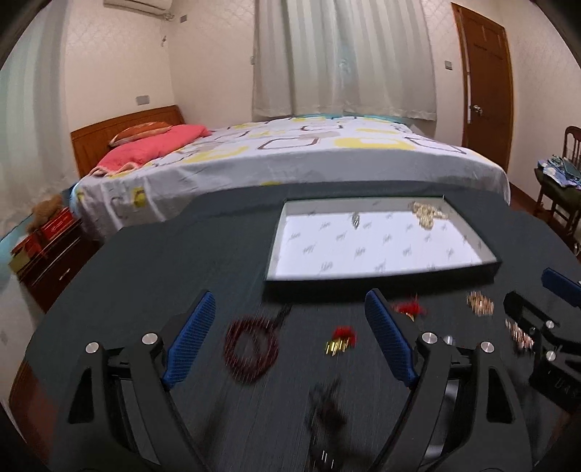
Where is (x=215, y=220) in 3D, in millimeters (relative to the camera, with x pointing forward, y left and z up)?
(444, 154, 29)

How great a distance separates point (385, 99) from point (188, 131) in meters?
1.597

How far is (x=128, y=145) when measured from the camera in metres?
1.005

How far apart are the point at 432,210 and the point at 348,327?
308 millimetres

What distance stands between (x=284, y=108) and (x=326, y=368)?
1998 millimetres

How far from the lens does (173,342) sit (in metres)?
0.069

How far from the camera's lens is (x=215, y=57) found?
1552 millimetres

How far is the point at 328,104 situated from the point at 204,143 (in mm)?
1119

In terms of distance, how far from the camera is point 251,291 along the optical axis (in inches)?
10.73

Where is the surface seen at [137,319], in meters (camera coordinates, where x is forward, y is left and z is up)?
(0.236, 0.209, -0.115)

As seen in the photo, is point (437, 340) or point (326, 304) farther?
point (326, 304)

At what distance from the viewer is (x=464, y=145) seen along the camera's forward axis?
1619mm

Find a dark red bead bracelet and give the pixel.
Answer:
(251, 349)

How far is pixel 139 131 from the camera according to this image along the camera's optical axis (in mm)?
1061

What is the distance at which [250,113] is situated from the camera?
1.855 metres

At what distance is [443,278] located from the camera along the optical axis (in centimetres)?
22.5

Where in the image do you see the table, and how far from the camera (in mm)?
(145, 276), 311 mm

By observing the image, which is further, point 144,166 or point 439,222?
point 144,166

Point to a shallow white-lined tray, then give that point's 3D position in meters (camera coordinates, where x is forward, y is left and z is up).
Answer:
(273, 254), at (0.296, 0.023, -0.026)

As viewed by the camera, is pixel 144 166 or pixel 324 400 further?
pixel 144 166
